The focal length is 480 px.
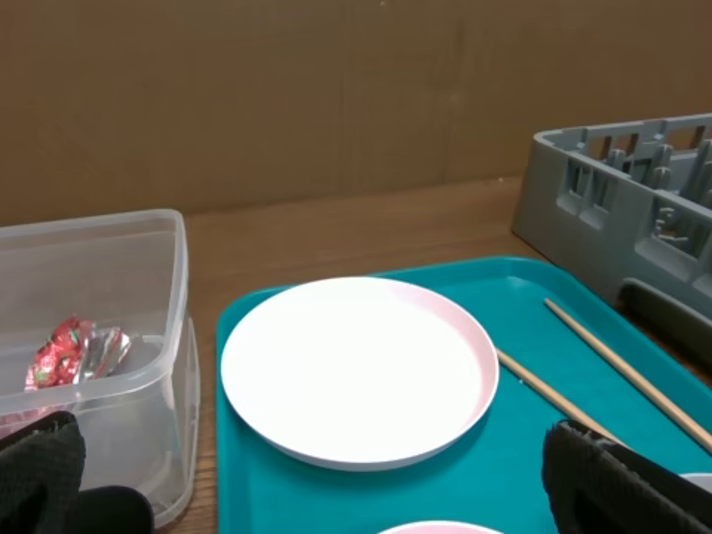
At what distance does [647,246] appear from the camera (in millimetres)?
386

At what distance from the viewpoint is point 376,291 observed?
0.401 m

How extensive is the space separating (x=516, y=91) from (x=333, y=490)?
1.799 feet

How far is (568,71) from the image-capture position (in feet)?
2.085

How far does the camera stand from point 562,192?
464mm

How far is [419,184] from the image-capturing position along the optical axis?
2.152 ft

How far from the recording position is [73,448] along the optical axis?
0.286 feet

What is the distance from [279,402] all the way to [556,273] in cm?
26.8

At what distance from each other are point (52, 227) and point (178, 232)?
9.7 centimetres

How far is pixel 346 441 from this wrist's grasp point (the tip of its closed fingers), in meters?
0.203

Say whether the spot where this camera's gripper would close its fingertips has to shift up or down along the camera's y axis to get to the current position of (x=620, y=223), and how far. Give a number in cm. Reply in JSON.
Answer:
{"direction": "up", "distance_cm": 6.9}

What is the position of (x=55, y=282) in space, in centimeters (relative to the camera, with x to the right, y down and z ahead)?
(-22.2, 1.2, 33.8)

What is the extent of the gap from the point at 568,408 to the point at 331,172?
403mm

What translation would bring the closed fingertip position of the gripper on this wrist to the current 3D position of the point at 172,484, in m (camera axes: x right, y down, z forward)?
(-0.085, 0.077, 0.144)

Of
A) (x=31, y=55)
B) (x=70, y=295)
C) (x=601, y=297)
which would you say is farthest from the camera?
(x=31, y=55)

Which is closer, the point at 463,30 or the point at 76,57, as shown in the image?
the point at 76,57

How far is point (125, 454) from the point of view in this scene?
0.215m

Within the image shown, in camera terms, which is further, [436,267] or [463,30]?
[463,30]

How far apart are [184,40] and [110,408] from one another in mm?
432

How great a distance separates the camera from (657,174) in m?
0.553

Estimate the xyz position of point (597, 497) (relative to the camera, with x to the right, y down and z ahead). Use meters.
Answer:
(0.040, 0.038, 0.082)

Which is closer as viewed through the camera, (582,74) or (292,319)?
(292,319)

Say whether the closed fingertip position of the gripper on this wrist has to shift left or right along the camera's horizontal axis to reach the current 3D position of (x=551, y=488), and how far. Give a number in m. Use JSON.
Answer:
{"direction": "right", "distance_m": 0.047}

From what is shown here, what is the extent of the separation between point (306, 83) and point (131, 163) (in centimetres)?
22.5

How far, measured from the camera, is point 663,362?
33.7 cm

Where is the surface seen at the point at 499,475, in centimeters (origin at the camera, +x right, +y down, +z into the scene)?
(7.9, 11.6, 27.3)

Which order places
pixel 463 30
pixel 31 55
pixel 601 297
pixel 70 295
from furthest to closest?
pixel 463 30 → pixel 31 55 → pixel 601 297 → pixel 70 295
